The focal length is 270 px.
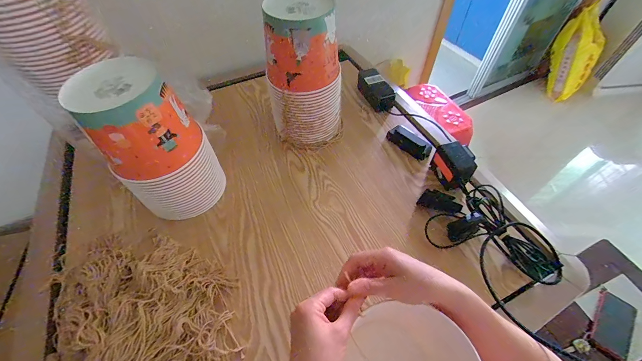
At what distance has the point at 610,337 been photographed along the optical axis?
0.707 metres

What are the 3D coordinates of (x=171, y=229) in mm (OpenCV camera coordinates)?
(-294, 97, 540)

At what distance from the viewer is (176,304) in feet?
1.380

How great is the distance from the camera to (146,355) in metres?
0.382

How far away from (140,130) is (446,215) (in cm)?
54.0

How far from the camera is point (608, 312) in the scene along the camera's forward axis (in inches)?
29.11

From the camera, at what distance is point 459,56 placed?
2469 mm

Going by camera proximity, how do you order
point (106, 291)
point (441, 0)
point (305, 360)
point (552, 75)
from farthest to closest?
point (552, 75), point (441, 0), point (106, 291), point (305, 360)

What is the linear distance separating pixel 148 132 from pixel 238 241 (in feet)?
0.806

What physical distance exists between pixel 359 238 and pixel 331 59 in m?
0.354

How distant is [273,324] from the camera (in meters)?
0.443

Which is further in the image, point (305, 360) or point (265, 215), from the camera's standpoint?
point (265, 215)

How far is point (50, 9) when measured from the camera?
419 millimetres

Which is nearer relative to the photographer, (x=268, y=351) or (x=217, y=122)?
(x=268, y=351)

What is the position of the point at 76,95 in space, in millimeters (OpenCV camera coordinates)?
(-337, -118, 378)

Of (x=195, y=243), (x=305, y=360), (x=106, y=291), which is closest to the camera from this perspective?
(x=305, y=360)

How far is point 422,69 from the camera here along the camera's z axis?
1.417m

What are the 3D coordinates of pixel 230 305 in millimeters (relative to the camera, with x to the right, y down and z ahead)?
(-151, 209, 458)

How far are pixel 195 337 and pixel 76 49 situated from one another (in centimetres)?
51.3

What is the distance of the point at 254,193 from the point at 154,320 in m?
0.279

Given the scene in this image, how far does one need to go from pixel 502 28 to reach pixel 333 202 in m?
1.937

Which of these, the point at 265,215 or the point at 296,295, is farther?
the point at 265,215

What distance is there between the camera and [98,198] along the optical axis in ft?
1.922
